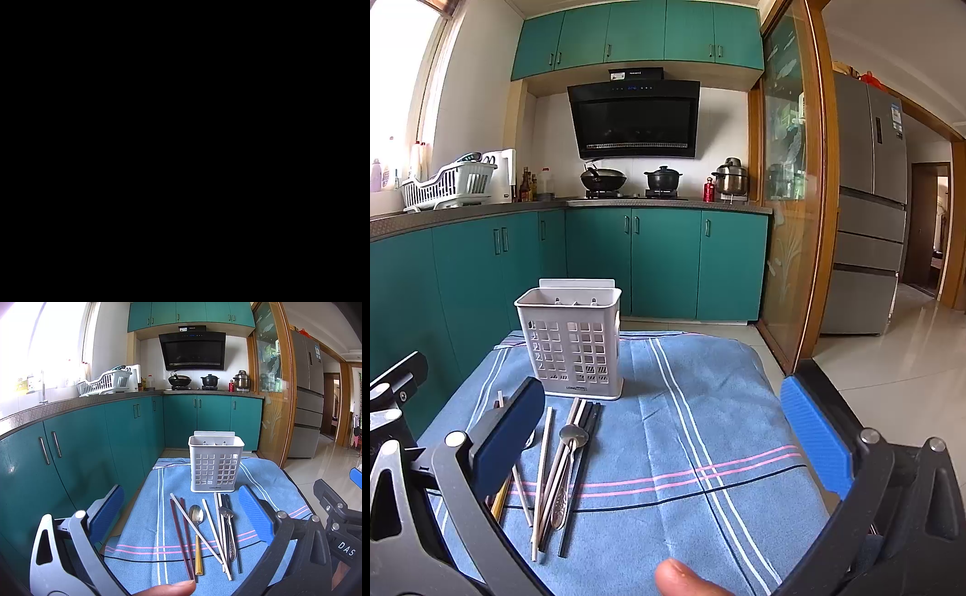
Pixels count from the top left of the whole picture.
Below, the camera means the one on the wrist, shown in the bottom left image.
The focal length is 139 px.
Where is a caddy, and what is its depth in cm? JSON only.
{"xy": [216, 464], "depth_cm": 35.5}
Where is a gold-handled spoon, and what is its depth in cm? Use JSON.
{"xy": [198, 556], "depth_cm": 20.2}
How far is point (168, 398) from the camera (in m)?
1.626
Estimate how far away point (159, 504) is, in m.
0.357
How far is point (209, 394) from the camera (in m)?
1.540
